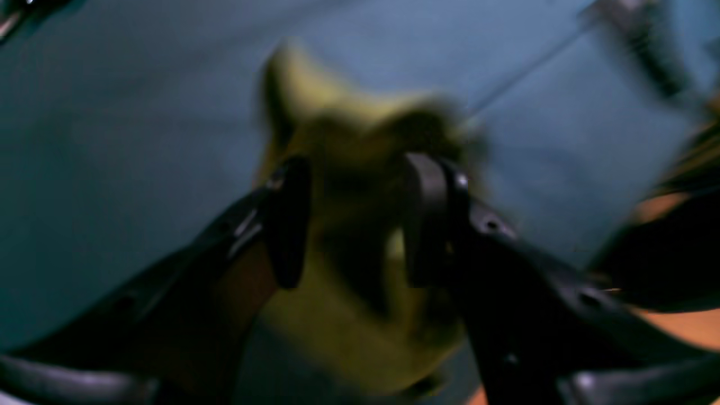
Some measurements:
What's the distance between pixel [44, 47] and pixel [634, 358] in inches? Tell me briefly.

Pixel [634, 358] lies at a distance from pixel [44, 47] of about 18.2 inches.

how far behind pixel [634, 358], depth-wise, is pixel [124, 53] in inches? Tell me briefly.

Relative to the camera, pixel [124, 53] is deeper than pixel [634, 358] by 9.8 inches.

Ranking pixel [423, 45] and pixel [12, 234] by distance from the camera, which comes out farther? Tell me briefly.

Of pixel [423, 45] and pixel [12, 234], the more distant from the viewpoint is pixel [423, 45].

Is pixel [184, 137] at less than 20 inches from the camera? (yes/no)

Yes.

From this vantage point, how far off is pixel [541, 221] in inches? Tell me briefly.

The distance between the lens and pixel [541, 221] is 10.9 inches.

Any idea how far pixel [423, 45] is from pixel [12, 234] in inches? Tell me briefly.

The vector from pixel [423, 45] to pixel [12, 234] has a length of 15.9 inches.

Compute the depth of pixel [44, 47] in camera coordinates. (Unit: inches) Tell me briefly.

Pixel [44, 47] sits 11.4 inches from the camera.

